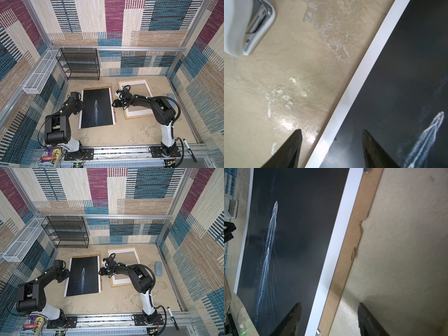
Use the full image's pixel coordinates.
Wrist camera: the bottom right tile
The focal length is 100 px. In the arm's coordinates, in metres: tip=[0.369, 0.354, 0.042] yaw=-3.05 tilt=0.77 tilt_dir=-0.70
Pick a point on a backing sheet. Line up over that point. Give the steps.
Backing sheet: pixel (348, 252)
Spot straight below the gripper: (339, 301)
Error right in the picture ≈ 0.013 m
Error up in the picture ≈ 0.053 m
Picture right, in the arm's axes = (cos(yaw), sin(yaw)) = (cos(-3.05), sin(-3.05)) = (-0.996, -0.091)
Picture up, in the arm's axes = (-sin(yaw), cos(yaw)) = (0.091, -0.996)
Move = error right · picture right + error up · picture up = 0.013 · (-0.996, -0.091) + 0.053 · (0.091, -0.996) = (-0.008, -0.054) m
Goal = tip + move = (0.369, 0.354) + (-0.008, -0.054) = (0.361, 0.300) m
Length of the move = √((-0.008)² + (-0.054)²) = 0.055 m
Lined up to begin with (within 0.02 m)? 0.055 ≥ 0.02, so no
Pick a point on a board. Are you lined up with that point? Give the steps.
Board: pixel (348, 240)
Spot straight below the gripper: (339, 301)
Error right in the picture ≈ 0.013 m
Error up in the picture ≈ 0.065 m
Picture right, in the arm's axes = (cos(yaw), sin(yaw)) = (cos(-3.05), sin(-3.05)) = (-0.996, -0.091)
Picture up, in the arm's axes = (-sin(yaw), cos(yaw)) = (0.091, -0.996)
Move = error right · picture right + error up · picture up = 0.013 · (-0.996, -0.091) + 0.065 · (0.091, -0.996) = (-0.007, -0.066) m
Goal = tip + move = (0.369, 0.354) + (-0.007, -0.066) = (0.362, 0.288) m
Length of the move = √((-0.007)² + (-0.066)²) = 0.066 m
Lined up (within 0.02 m)? 0.066 ≥ 0.02, so no
